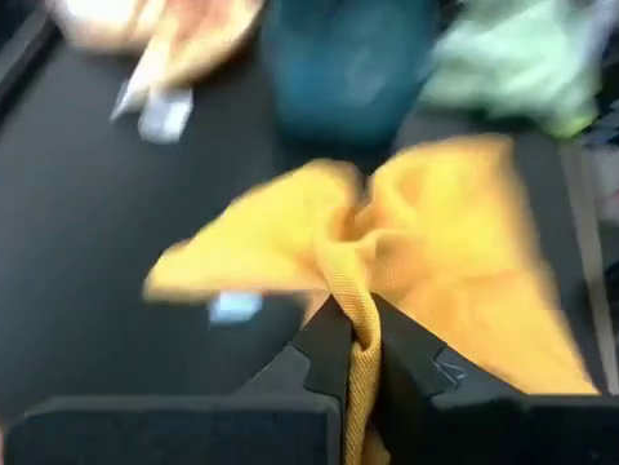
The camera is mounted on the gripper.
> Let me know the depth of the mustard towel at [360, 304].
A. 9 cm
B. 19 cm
A
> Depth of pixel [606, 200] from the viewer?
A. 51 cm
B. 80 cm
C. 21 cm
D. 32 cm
A
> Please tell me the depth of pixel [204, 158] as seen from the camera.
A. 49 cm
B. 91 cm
A
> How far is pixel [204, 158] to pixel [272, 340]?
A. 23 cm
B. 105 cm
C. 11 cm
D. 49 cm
A
